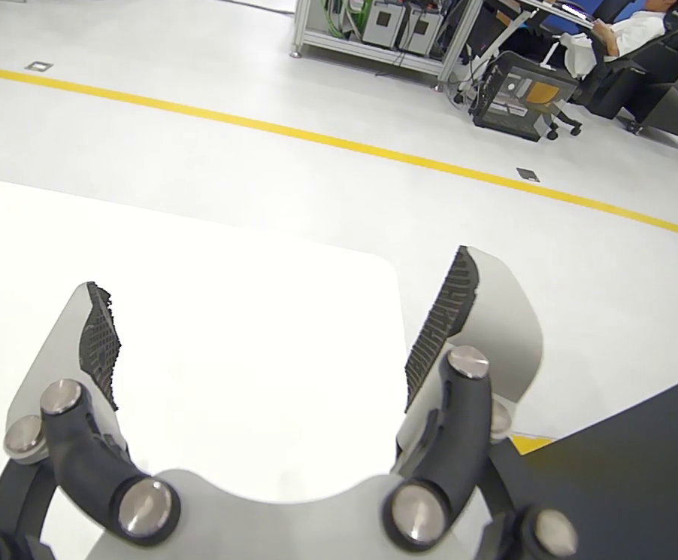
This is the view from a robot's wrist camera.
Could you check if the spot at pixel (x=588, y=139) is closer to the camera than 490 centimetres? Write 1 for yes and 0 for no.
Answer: 1
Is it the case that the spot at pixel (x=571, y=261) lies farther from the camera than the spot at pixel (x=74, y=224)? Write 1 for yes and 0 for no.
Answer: 1
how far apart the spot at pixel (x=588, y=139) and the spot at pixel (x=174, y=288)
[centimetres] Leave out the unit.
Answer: 343.8
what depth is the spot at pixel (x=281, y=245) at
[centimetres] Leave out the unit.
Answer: 43.0
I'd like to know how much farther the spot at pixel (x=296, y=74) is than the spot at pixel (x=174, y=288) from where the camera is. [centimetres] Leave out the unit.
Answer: 202.8
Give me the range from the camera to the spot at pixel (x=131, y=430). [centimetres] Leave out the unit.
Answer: 26.1
